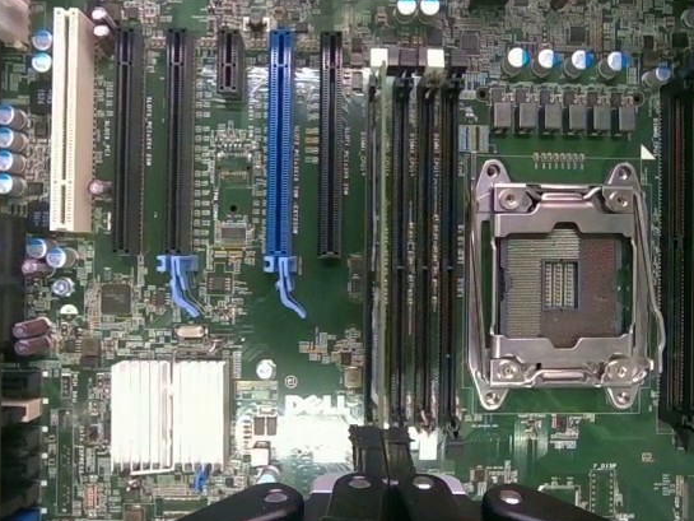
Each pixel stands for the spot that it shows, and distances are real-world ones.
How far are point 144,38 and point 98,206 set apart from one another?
0.236 feet

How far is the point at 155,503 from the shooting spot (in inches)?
8.11

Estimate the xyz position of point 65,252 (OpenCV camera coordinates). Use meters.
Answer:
(-0.112, -0.003, 0.201)

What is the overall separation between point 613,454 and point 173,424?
0.18 meters

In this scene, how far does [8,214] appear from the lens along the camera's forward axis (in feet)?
0.63

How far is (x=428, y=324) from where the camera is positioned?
205 mm

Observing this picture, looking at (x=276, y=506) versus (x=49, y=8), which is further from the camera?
(x=49, y=8)

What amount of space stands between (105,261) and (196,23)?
4.15 inches

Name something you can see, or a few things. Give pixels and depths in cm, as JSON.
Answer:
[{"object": "CPU socket", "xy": [569, 278], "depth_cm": 20.5}, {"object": "ram", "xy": [382, 238], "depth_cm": 20.3}, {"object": "motherboard", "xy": [243, 328], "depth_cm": 20.6}]

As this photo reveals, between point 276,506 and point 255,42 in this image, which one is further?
point 255,42

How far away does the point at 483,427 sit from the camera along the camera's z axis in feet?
0.68

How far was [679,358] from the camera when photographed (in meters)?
0.20

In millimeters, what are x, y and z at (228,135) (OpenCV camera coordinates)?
(-49, -51, 207)

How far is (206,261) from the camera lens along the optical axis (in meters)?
0.21

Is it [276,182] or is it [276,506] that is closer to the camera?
[276,506]

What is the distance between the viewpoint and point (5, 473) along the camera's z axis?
0.642 feet

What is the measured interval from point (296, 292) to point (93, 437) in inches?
3.99

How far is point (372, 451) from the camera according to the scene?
121mm
